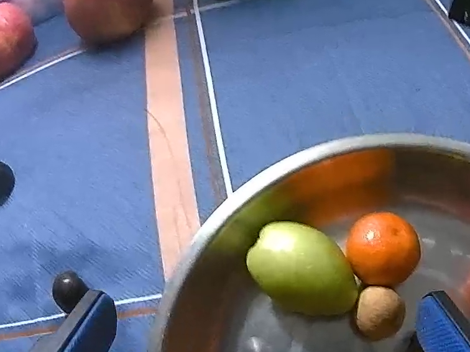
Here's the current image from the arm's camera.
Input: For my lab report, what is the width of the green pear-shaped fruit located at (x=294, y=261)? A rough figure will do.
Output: Probably around 53mm.
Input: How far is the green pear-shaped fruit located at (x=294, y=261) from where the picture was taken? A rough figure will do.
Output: It's roughly 161mm from the lens.
